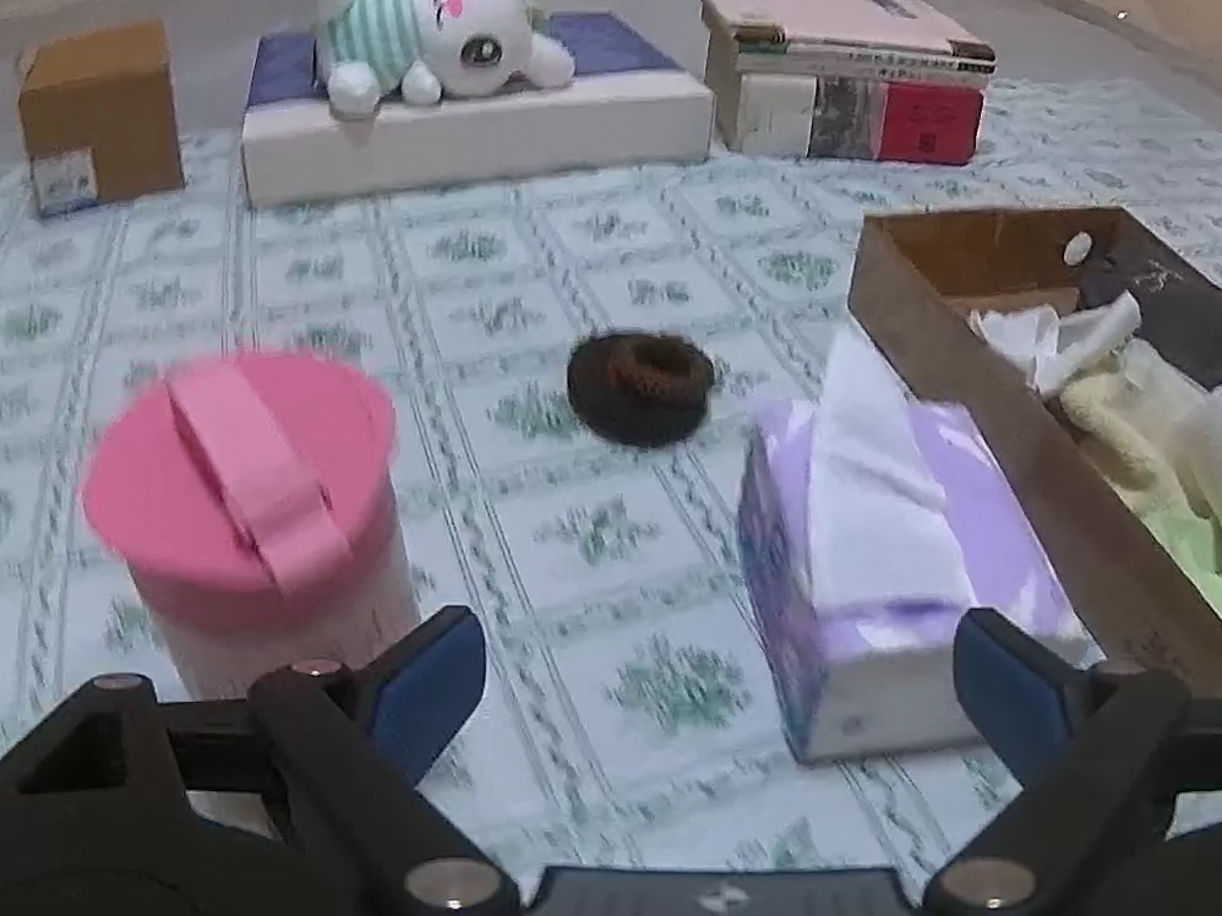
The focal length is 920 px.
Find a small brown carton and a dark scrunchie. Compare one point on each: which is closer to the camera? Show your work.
Small brown carton: at (97, 115), depth ≈ 52.3 cm
Dark scrunchie: at (638, 382), depth ≈ 44.3 cm
Compare the depths: 44.3 < 52.3
Closer: dark scrunchie
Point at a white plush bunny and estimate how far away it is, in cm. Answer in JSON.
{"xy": [432, 22], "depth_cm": 57.7}
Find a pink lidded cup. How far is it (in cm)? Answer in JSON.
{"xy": [255, 517], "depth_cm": 19.2}
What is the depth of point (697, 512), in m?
0.409
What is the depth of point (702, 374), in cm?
45.3
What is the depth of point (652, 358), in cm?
46.9
